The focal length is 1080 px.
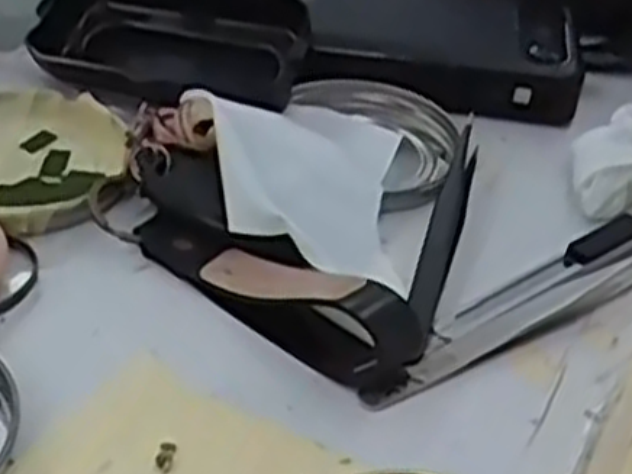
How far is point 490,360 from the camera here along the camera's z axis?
332mm

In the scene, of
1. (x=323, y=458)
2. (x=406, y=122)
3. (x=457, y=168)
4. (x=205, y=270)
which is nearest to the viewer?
(x=323, y=458)

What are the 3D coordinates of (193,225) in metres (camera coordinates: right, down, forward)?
(-0.040, -0.004, 0.357)

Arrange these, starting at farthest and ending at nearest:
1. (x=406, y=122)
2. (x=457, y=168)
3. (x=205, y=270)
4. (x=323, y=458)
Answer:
(x=406, y=122) → (x=457, y=168) → (x=205, y=270) → (x=323, y=458)

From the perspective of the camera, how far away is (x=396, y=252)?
372mm

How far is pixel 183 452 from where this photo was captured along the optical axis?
0.968 ft

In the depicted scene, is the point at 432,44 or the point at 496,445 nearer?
the point at 496,445

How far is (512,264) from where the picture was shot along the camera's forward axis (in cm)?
37.0

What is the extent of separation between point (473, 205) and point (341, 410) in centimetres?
11.9

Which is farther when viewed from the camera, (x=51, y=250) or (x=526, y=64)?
(x=526, y=64)

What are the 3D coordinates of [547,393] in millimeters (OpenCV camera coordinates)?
(70, 48, 327)

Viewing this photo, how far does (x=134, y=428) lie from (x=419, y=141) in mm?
183

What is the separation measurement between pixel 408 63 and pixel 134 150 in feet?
0.437

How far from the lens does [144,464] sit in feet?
0.950

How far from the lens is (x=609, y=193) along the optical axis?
0.391 metres

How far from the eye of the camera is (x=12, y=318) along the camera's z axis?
1.096ft

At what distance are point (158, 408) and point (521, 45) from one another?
235mm

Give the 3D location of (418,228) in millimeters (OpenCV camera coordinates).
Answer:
(36, -3, 379)

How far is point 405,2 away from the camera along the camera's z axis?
47.6 cm

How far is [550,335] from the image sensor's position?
13.56 inches

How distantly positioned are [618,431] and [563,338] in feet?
0.133

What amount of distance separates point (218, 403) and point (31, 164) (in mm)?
133
